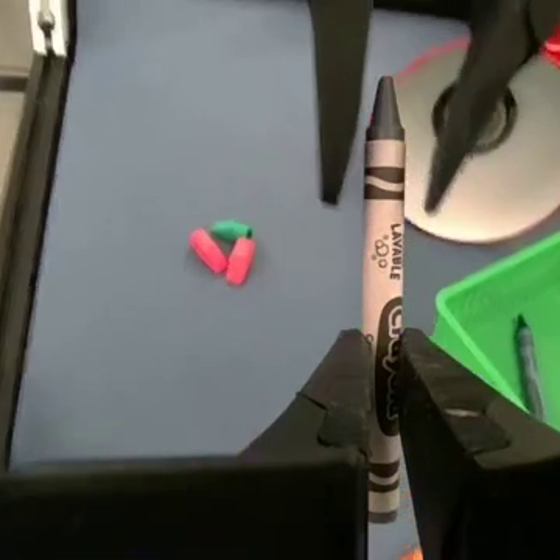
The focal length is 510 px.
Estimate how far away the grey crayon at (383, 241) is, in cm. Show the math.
True size ≈ 9.2 cm
Edge pixels: (378, 521), (386, 77)
Size in the image = √((386 − 378)² + (521 − 77)²) = 444 px
Distance from the camera = focal length × true size ÷ size in the image = 510 × 9.2 ÷ 444 = 10.6 cm
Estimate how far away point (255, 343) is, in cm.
26.2
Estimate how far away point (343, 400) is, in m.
0.074
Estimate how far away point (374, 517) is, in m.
0.106
